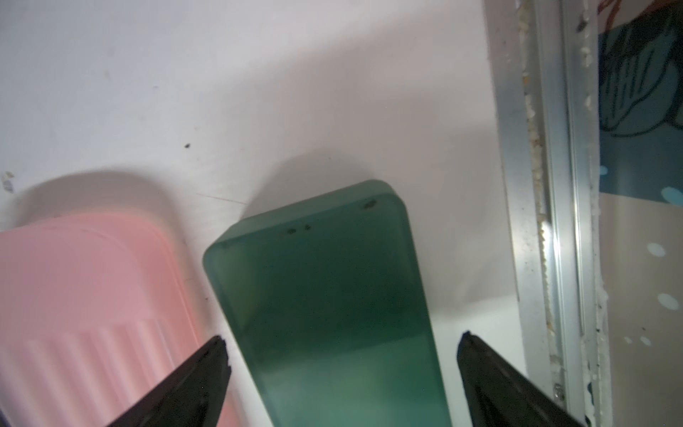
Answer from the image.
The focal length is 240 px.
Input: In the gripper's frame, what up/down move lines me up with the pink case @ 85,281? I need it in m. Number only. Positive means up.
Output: 0.023
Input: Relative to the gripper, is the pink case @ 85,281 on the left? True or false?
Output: True.
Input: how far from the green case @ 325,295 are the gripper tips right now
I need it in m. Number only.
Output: 0.029
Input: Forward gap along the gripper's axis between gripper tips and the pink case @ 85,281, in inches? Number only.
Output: 0.4
